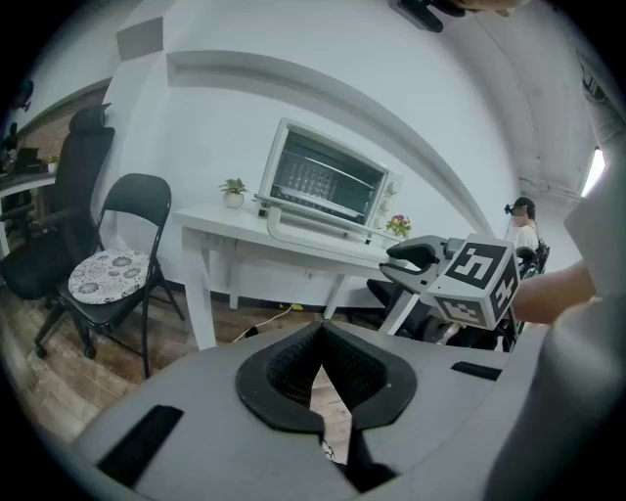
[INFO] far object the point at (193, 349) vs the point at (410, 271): the point at (193, 349)
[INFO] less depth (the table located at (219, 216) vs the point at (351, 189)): the table located at (219, 216)
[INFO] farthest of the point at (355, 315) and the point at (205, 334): the point at (355, 315)
